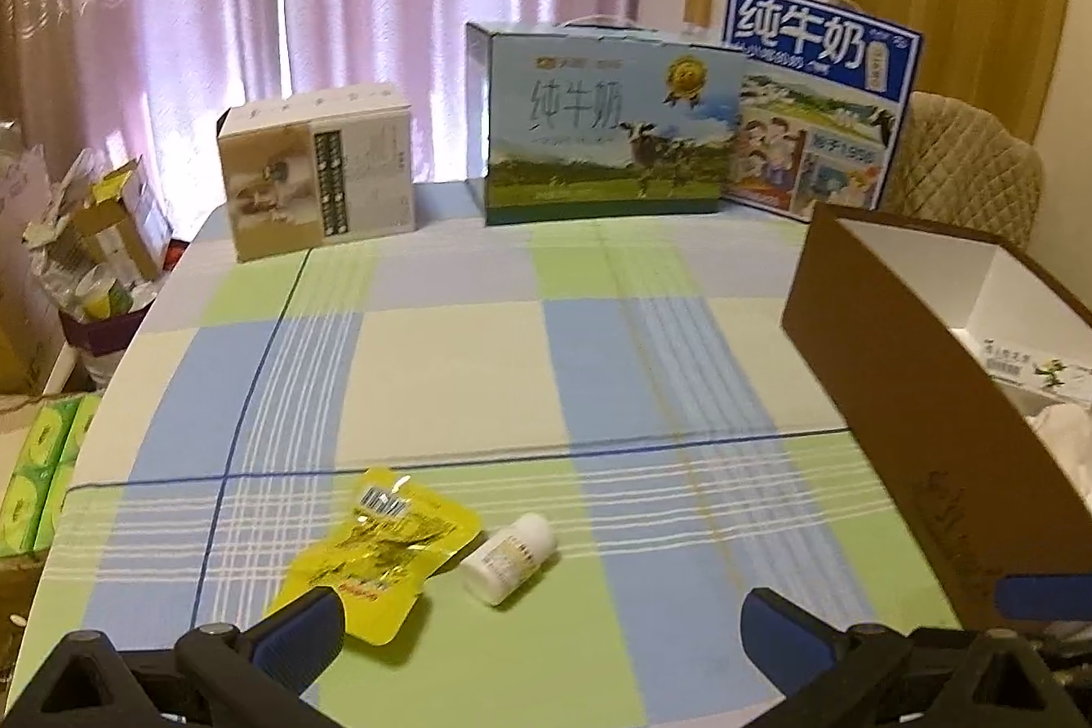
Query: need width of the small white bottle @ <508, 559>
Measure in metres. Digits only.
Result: 0.028
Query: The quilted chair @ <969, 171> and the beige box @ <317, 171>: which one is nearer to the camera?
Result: beige box
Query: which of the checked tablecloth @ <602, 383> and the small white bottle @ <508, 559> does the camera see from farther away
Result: checked tablecloth
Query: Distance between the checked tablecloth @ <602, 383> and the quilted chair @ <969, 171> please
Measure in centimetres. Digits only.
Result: 74.7
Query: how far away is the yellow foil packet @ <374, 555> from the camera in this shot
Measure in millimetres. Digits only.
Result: 280
